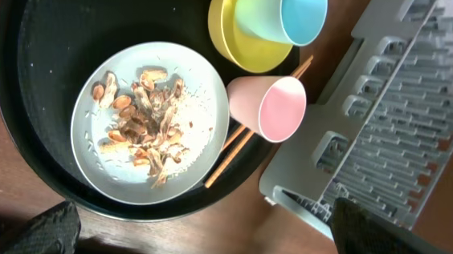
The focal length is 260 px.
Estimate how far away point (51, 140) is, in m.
0.256
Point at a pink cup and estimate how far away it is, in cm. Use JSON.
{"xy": [253, 109], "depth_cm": 29.5}
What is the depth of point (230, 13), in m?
0.314
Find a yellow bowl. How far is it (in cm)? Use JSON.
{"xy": [257, 54], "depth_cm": 33.8}
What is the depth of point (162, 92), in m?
0.297
